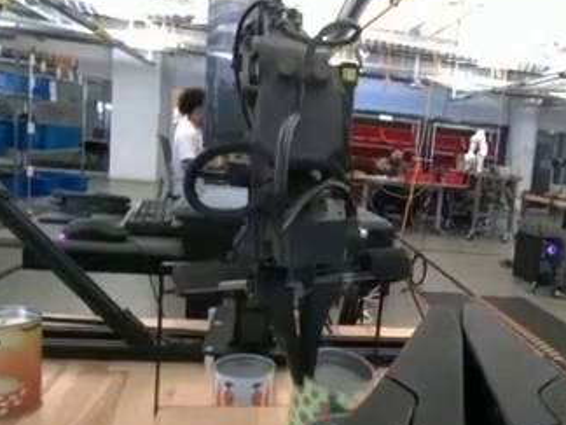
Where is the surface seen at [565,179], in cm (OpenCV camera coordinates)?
(256.5, -31.2, 482.4)

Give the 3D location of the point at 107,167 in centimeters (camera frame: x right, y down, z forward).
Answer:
(-144.7, -37.7, 521.1)

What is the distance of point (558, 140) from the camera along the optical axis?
491.9 cm

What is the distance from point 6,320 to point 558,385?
631 millimetres

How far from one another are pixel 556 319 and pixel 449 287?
36.15 inches

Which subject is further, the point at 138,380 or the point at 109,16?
the point at 109,16

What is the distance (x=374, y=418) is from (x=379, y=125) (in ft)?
17.259

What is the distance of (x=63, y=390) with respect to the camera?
0.687 m

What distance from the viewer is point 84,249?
1.174 m

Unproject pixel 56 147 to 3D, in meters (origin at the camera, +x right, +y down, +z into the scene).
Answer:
(-1.807, -0.521, 5.112)

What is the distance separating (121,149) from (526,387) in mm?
5257

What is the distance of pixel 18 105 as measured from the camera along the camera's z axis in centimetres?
501.8

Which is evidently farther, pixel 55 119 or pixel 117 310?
pixel 55 119

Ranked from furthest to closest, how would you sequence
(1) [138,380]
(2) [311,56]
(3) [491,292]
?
(3) [491,292], (1) [138,380], (2) [311,56]

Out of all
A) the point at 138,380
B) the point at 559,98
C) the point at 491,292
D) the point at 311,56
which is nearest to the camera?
the point at 311,56

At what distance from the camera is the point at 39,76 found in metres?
5.015

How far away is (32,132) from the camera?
508.7cm

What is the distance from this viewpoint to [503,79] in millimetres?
4918

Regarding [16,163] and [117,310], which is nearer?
[117,310]

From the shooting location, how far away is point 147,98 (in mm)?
5052

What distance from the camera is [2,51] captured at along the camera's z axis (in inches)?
196.37

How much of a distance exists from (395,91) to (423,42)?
0.493 metres

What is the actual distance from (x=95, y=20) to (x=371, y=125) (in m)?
2.424
